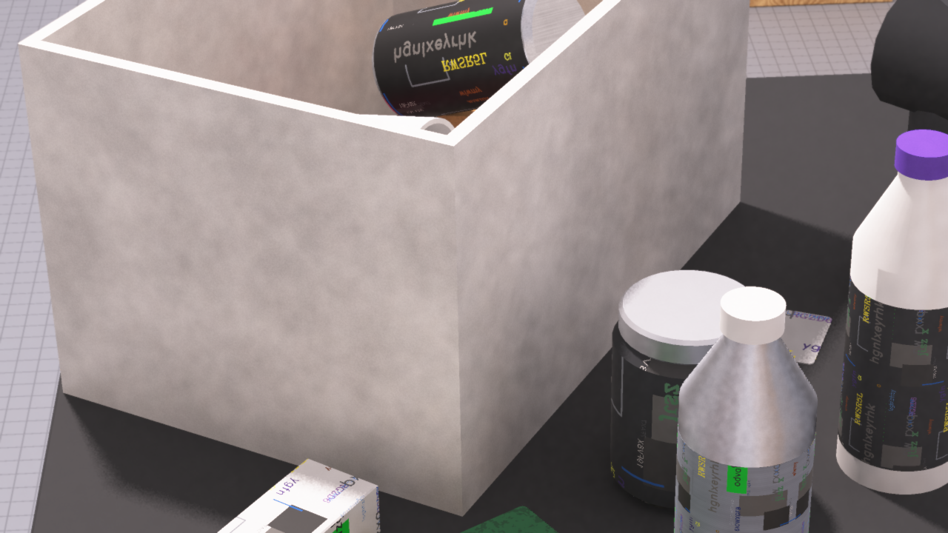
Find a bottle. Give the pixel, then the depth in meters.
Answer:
(900, 329), 1.171 meters

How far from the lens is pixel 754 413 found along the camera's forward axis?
106.1 cm

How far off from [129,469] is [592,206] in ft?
0.956

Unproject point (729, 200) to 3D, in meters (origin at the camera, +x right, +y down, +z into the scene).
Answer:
(0.164, -0.042, 1.478)

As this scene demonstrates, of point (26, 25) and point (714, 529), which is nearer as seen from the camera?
point (714, 529)

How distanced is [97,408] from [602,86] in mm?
339

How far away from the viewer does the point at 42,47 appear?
120.2 cm

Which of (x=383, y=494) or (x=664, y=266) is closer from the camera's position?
(x=383, y=494)

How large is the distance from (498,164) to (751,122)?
1.582 ft

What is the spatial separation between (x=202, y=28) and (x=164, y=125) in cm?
17.5

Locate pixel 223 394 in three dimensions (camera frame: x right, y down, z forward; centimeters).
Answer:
(-13.7, 7.0, 125.6)

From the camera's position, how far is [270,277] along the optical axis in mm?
1198

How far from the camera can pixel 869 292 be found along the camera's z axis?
117.3cm

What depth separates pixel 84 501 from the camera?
122.8 centimetres

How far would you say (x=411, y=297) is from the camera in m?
1.157

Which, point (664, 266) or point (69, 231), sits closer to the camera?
point (69, 231)

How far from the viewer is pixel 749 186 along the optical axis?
4.974 feet

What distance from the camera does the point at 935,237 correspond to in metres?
1.152
